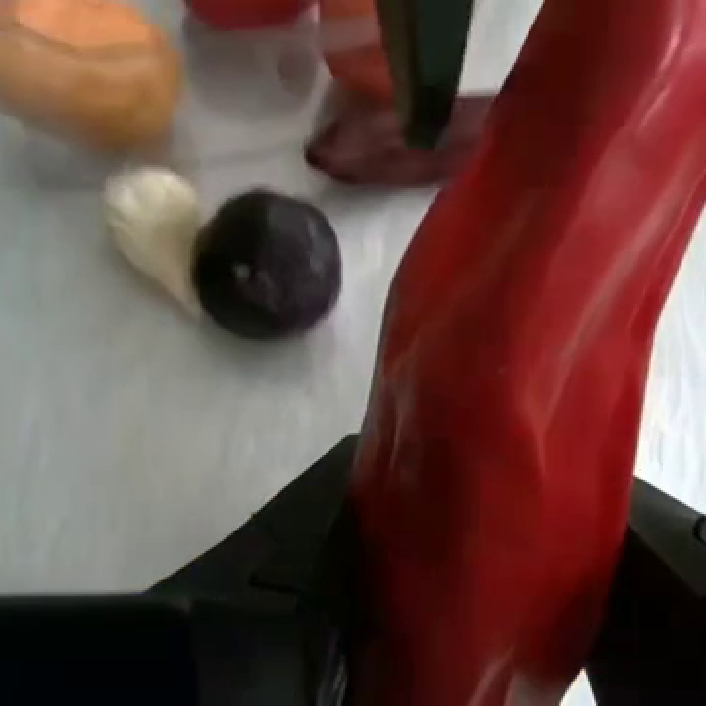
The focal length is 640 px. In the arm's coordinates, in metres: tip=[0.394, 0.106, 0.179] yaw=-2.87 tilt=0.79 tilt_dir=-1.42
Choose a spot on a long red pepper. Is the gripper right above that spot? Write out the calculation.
Long red pepper: at (516, 373)
Where the gripper would land: (457, 466)
Gap right in the picture ≈ -0.004 m
Gap up in the picture ≈ -0.003 m
Picture right, in the arm's axes = (cos(yaw), sin(yaw)) = (cos(-2.87), sin(-2.87)) = (-0.963, -0.268)
Picture up, in the arm's axes = (-sin(yaw), cos(yaw)) = (0.268, -0.963)
Move = gap right * picture right + gap up * picture up = -0.004 * (-0.963, -0.268) + (-0.003) * (0.268, -0.963) = (0.003, 0.004) m
Target = tip + move = (0.394, 0.106) + (0.003, 0.004) = (0.397, 0.110) m
Distance to move = sqrt(0.003^2 + 0.004^2) = 0.005 m
Lined up (within 0.02 m)? 0.005 < 0.02, so yes
